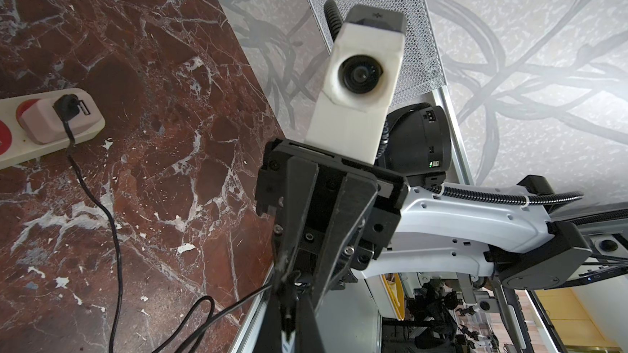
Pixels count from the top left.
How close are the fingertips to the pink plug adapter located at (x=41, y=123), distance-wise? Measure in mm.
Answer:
234 mm
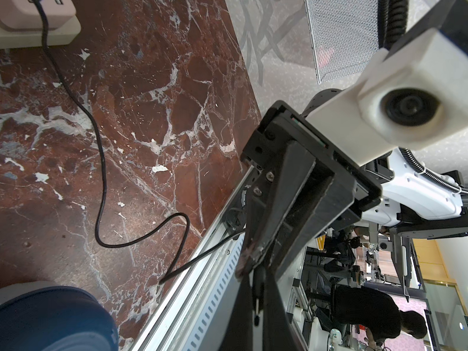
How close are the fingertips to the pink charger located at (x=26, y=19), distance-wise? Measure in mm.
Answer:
247 mm
